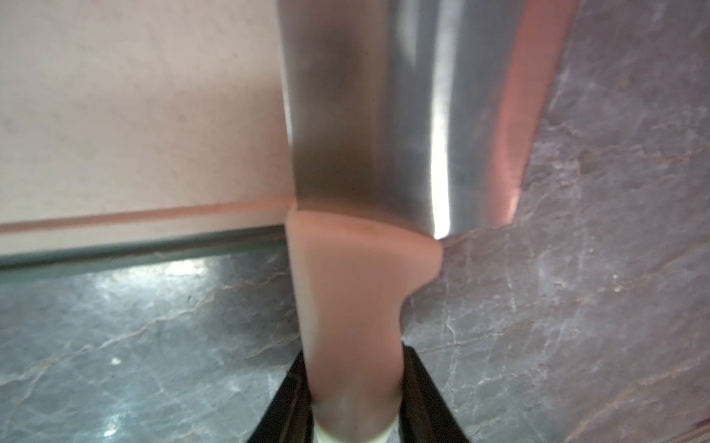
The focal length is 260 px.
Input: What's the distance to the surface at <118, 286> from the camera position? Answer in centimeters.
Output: 7.0cm.
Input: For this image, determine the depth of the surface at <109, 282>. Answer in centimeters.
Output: 6.9cm.
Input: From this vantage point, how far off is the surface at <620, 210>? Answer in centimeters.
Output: 10.8cm.
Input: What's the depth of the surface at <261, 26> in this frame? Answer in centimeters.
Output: 5.3cm.
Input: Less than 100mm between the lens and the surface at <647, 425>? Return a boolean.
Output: False
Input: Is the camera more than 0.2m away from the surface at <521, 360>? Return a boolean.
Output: False
